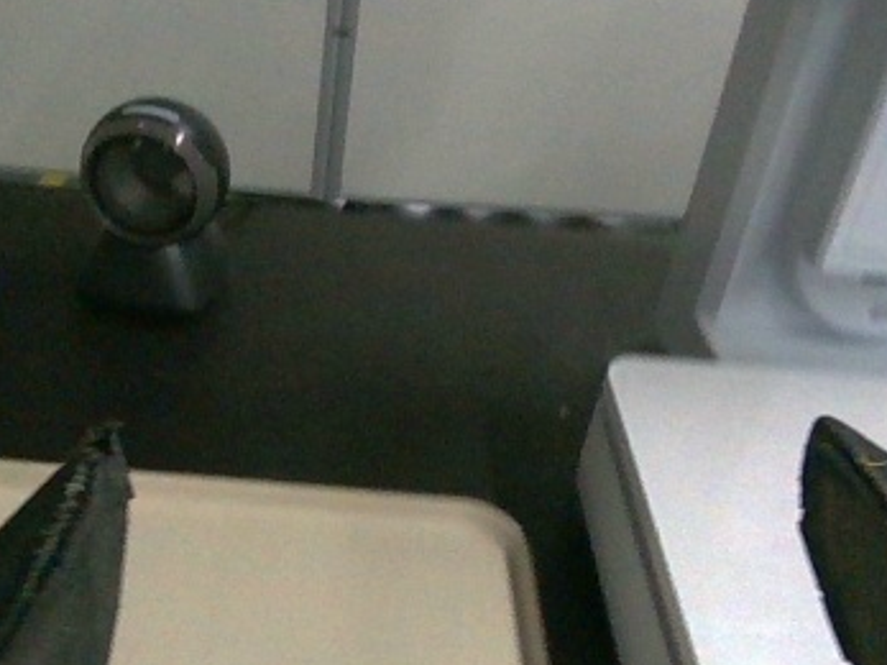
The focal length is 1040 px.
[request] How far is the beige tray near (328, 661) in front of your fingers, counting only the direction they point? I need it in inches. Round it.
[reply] approx. 9 in
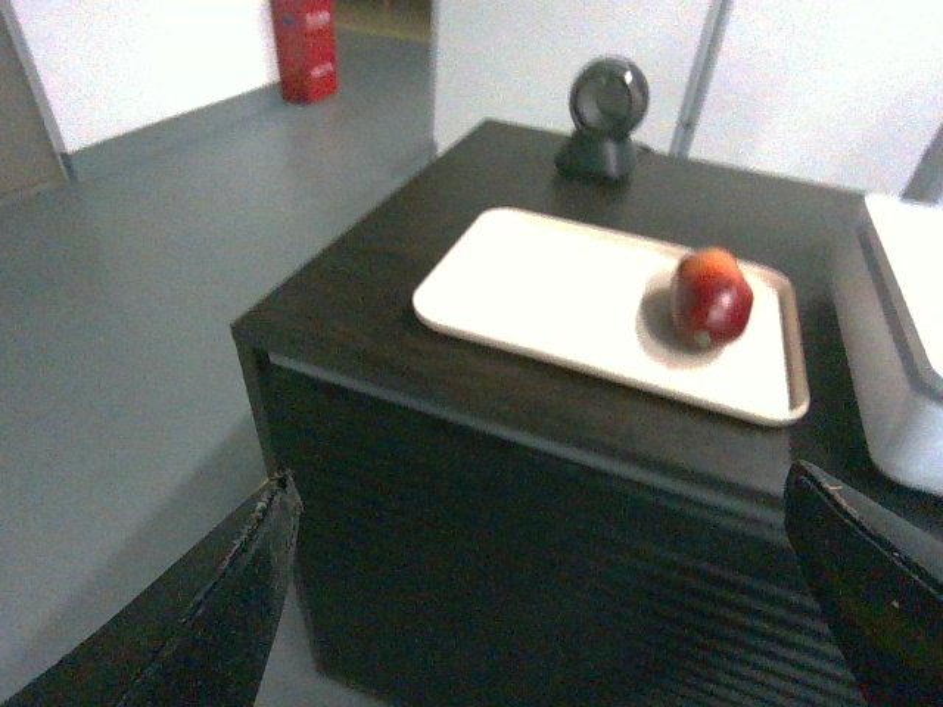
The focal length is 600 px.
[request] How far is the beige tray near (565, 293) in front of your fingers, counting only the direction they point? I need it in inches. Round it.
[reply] approx. 16 in
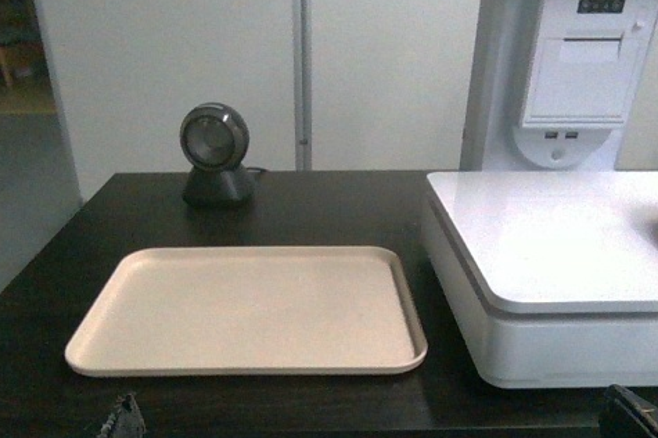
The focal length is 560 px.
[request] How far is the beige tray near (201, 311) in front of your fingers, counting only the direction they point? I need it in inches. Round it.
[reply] approx. 15 in
